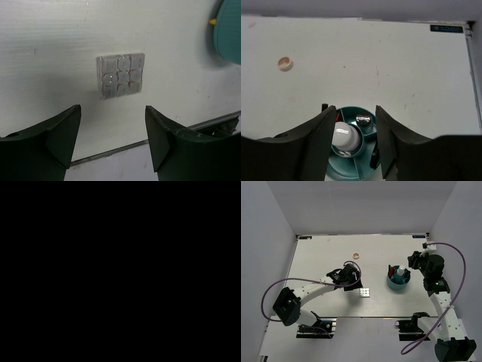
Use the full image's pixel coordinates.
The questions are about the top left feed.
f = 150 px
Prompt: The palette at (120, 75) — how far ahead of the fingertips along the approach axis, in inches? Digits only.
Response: 3.0

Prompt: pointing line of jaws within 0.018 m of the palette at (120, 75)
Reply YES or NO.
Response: NO.

